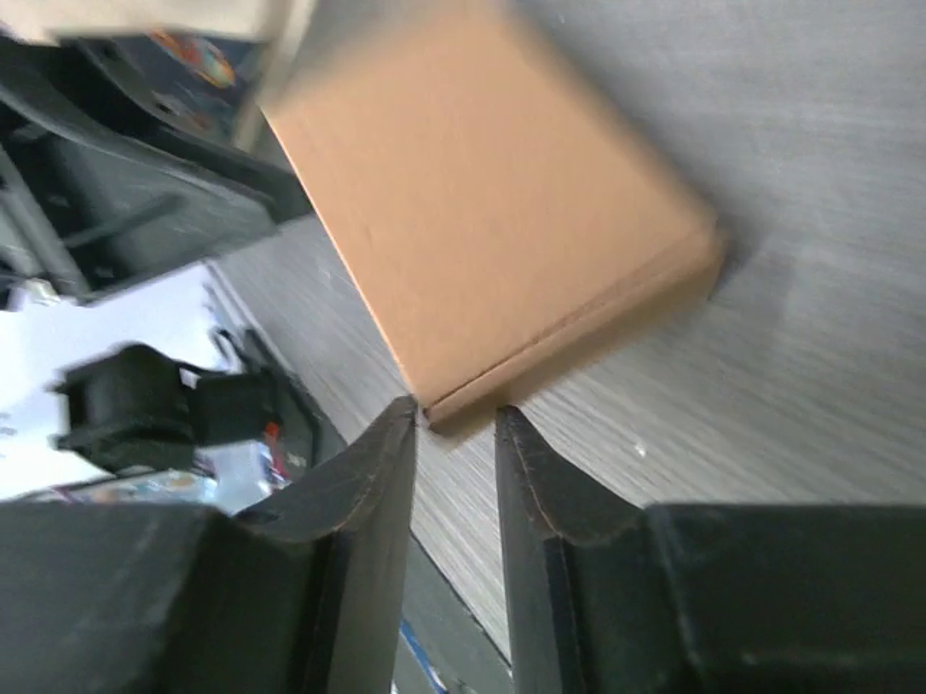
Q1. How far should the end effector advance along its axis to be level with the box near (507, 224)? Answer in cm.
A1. approx. 3.7 cm

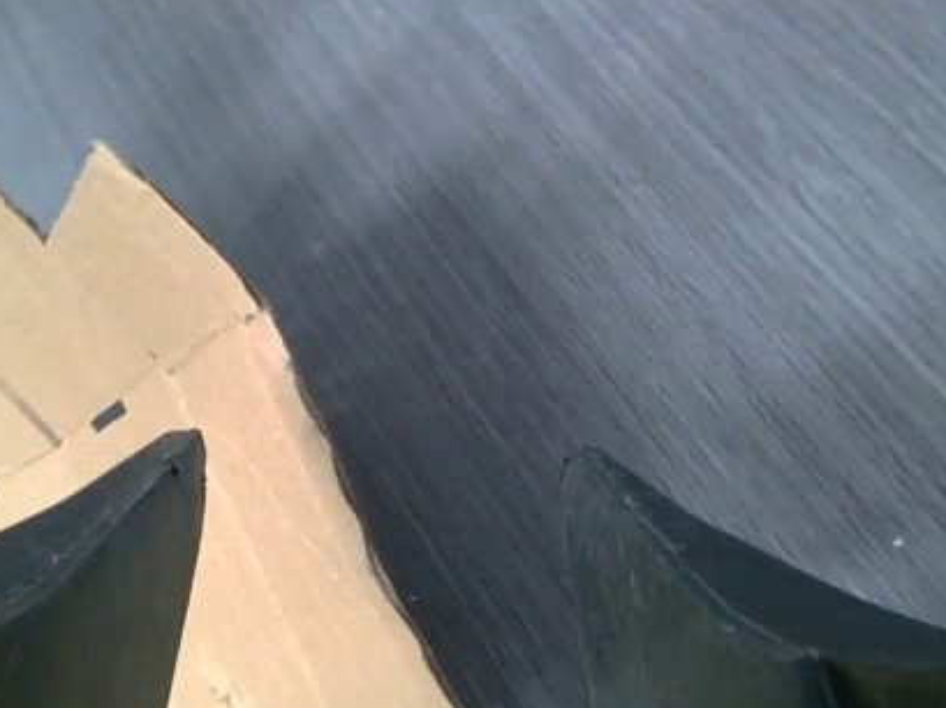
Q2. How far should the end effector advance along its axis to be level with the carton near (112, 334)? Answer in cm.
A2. approx. 5.9 cm

